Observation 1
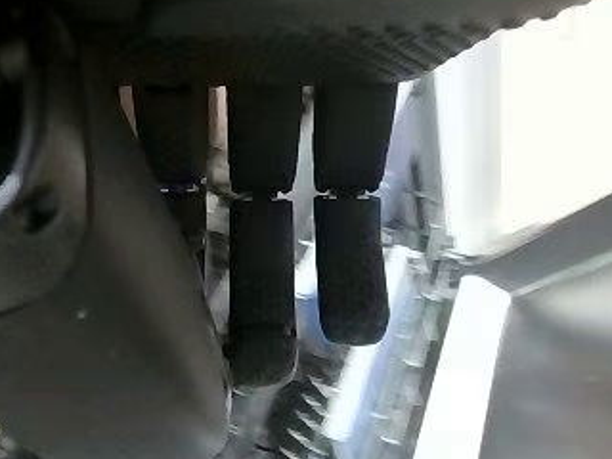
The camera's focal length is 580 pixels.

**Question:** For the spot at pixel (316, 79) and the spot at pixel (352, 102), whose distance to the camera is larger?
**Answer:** spot at pixel (352, 102)

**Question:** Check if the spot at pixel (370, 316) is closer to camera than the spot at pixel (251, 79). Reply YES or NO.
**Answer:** NO

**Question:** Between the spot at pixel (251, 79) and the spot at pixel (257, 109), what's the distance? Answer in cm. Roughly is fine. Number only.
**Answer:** 4

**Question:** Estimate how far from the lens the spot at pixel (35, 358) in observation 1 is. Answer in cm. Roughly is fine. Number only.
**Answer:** 6

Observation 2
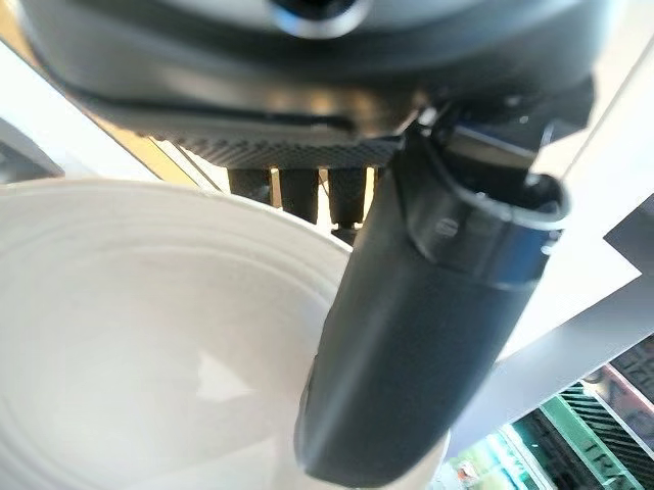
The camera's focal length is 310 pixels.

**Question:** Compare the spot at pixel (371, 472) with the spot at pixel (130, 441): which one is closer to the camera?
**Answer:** spot at pixel (371, 472)

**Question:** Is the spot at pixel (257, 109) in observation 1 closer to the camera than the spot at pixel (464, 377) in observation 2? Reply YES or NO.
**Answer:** NO

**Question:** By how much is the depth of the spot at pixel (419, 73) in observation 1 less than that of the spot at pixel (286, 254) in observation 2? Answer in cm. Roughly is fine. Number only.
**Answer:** 4

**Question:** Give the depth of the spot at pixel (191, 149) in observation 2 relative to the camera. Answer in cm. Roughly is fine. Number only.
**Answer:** 7

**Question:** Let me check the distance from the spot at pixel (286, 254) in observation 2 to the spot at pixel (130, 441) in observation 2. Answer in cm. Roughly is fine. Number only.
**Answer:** 13

